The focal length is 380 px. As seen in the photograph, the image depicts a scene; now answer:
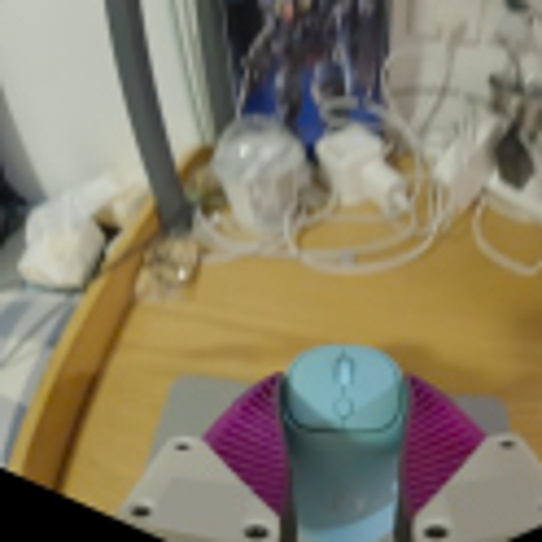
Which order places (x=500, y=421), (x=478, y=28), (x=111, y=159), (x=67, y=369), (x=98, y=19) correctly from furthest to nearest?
(x=111, y=159) → (x=98, y=19) → (x=478, y=28) → (x=67, y=369) → (x=500, y=421)

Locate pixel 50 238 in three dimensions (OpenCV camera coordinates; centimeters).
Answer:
(-35.0, -4.0, 52.4)

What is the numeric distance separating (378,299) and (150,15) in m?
0.472

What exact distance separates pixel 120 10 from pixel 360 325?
340 millimetres

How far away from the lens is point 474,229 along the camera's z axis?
1.221 ft

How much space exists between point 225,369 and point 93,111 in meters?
0.540

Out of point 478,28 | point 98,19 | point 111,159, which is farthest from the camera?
point 111,159

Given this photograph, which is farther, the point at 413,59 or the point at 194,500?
the point at 413,59

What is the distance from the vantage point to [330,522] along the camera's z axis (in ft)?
0.455

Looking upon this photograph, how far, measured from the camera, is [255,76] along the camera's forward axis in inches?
16.22

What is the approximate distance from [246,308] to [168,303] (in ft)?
0.268

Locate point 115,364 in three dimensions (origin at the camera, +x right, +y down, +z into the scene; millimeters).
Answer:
(-146, 88, 326)

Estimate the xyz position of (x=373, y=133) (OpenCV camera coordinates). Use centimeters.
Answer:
(11.8, -16.2, 41.8)

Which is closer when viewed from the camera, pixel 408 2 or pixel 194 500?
pixel 194 500

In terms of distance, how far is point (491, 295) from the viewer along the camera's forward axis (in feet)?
1.024

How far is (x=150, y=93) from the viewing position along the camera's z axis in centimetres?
30.8

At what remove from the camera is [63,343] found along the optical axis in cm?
29.8

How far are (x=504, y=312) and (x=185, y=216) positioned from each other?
13.27 inches

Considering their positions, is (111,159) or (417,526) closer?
(417,526)

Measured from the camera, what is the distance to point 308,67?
0.388 m

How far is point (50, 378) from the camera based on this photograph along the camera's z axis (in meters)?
0.271

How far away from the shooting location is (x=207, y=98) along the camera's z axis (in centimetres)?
47.4

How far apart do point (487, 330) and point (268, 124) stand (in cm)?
29.1
